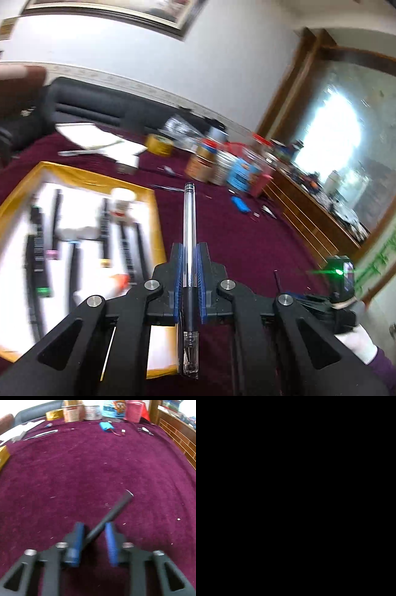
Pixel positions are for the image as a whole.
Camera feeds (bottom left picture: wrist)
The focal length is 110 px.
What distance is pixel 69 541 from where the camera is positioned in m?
0.083

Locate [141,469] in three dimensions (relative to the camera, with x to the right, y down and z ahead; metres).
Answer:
(0.086, -0.057, 0.190)

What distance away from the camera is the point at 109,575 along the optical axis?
0.094 meters

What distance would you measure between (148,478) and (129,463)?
49 mm

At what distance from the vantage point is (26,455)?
8.50 inches

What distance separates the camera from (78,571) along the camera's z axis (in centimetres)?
9.5

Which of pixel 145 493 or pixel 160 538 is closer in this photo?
pixel 160 538

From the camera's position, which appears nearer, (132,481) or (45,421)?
(132,481)

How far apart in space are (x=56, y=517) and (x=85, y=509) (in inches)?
1.61

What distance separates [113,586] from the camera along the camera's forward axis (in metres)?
0.085

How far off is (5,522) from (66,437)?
0.261 meters

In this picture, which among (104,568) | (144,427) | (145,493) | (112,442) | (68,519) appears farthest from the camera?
(144,427)

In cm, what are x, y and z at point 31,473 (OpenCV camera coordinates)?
(-13.2, -4.9, 17.6)

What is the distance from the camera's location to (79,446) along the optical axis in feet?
0.751

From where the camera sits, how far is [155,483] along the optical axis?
0.561ft

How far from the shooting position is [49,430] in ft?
0.997

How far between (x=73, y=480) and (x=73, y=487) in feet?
0.048
